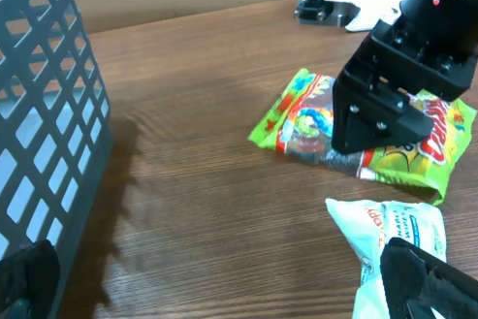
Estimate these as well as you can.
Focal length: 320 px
Which way is the candy bag @ [293, 131] from the gripper, left or right?
=> right
How far ahead of your fingertips is the candy bag @ [293, 131], counting only the way the gripper faces in centimeters? No need to be exact.
=> ~20cm
